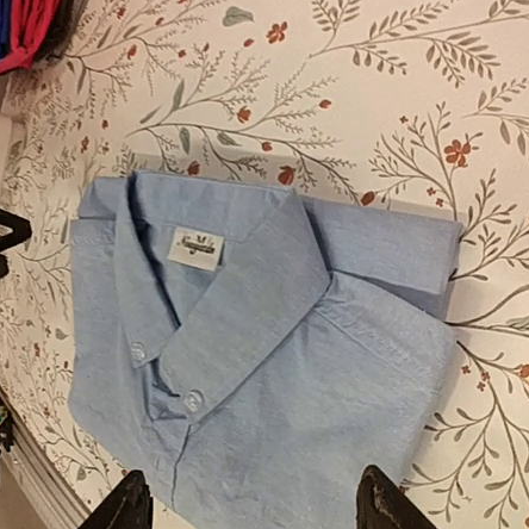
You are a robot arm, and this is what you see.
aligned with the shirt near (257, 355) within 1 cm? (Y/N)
N.

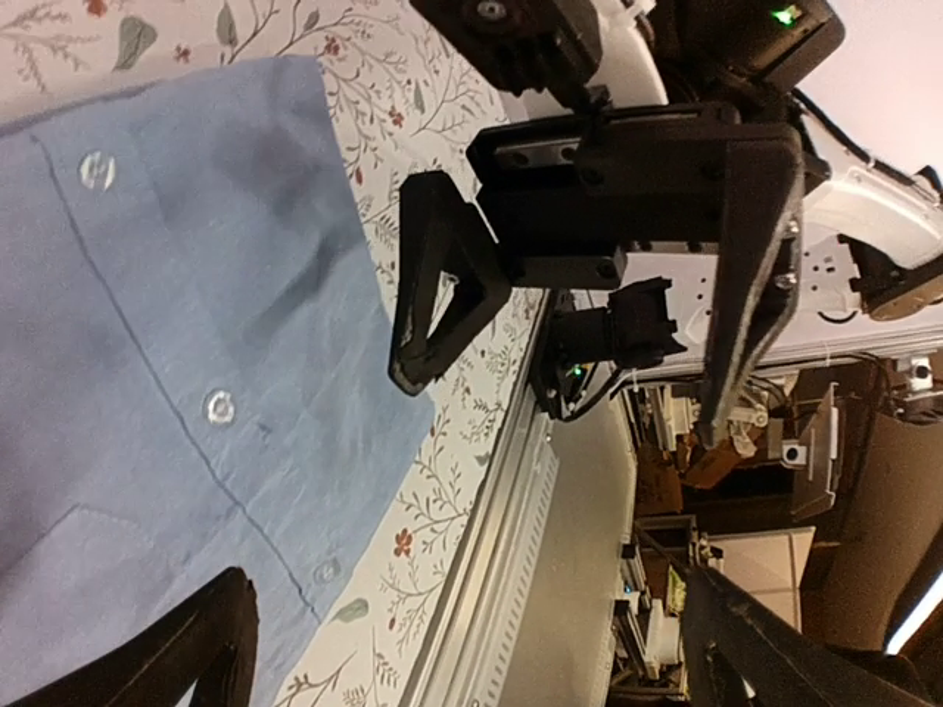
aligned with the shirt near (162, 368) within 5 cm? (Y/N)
N.

